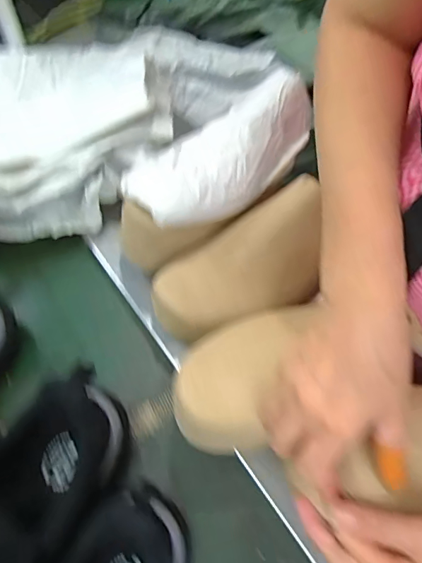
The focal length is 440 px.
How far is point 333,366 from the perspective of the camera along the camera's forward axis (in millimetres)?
275

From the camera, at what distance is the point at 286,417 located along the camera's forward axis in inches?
11.97

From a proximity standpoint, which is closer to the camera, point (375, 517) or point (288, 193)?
point (375, 517)

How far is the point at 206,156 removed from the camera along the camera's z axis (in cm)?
45.2

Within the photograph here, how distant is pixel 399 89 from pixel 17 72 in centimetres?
62.7

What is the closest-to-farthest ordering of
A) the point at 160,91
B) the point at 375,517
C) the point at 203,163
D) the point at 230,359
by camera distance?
the point at 375,517 < the point at 230,359 < the point at 203,163 < the point at 160,91

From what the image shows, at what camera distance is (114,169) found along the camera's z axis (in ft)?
1.746

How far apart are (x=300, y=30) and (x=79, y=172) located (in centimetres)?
70.5

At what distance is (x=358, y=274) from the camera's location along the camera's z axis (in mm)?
280

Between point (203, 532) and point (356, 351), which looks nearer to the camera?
point (356, 351)

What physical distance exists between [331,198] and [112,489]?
0.311 metres

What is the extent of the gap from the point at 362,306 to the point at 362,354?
0.030 m

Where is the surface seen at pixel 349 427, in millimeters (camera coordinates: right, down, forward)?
(84, 89, 273)

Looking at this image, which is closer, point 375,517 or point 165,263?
point 375,517

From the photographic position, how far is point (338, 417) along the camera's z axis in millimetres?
272

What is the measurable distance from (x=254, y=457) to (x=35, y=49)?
2.298 ft

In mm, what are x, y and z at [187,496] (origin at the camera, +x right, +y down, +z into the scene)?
(-22, 206, 424)

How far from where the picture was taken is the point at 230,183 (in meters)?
0.453

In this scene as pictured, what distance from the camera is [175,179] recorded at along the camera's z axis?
0.446 meters

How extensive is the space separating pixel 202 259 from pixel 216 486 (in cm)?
22.6

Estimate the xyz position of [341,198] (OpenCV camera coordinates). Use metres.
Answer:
(0.084, -0.054, 0.288)

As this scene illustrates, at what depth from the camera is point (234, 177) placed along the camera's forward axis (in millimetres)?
452

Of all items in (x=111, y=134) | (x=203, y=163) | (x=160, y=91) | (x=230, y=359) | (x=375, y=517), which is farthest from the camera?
(x=160, y=91)
